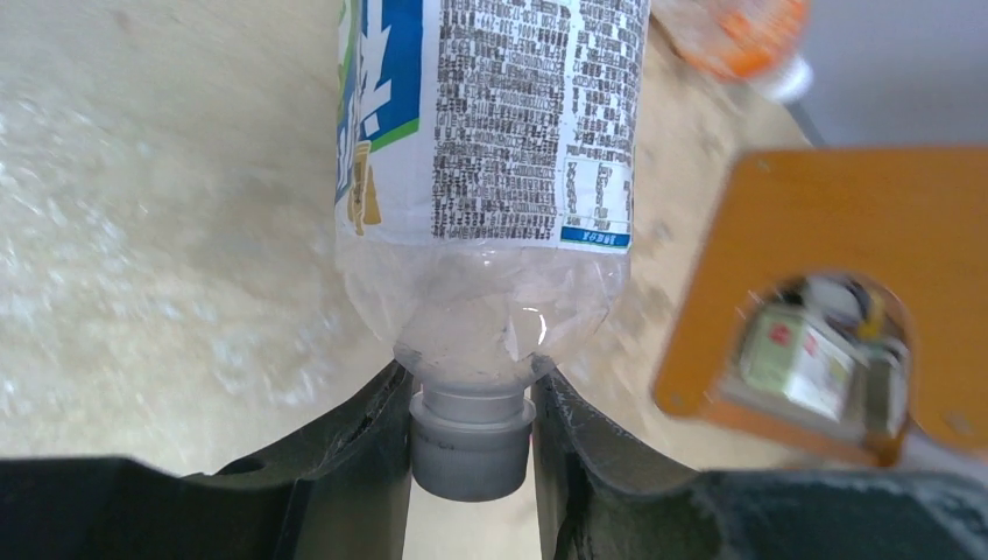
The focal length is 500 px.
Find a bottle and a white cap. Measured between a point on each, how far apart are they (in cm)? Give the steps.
Bottle: at (488, 86), depth ≈ 8.7 cm
White cap: at (783, 84), depth ≈ 29.3 cm
Offset across the image ≈ 18.8 cm
Depth offset = 29.3 - 8.7 = 20.6 cm
Straight-line distance = √(offset across the image² + depth offset²) = √(18.8² + 20.6²) = 27.9 cm
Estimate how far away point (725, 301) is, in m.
0.325
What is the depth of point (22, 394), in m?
0.155
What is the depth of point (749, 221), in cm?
32.9
